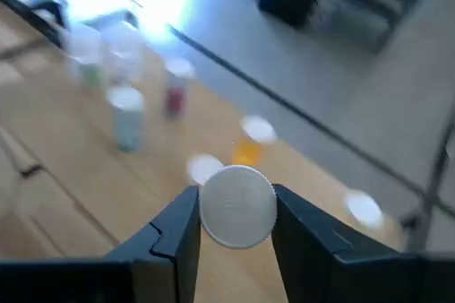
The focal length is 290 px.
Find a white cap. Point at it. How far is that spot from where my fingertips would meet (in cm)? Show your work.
Where the fingertips would meet: at (237, 196), depth ≈ 10.9 cm
White cap: at (237, 199), depth ≈ 9.3 cm
Forward = object depth - fingertip depth = 9.3 - 10.9 = -1.6 cm
Right of the fingertips ≈ -0.1 cm
Down from the fingertips ≈ -0.2 cm
Total distance = sqrt(forward^2 + right^2 + down^2) = sqrt((-1.6)^2 + (-0.1)^2 + (-0.2)^2) = 1.6 cm
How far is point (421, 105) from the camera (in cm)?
225.5
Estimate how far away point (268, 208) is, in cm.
9.3
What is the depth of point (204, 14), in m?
2.45
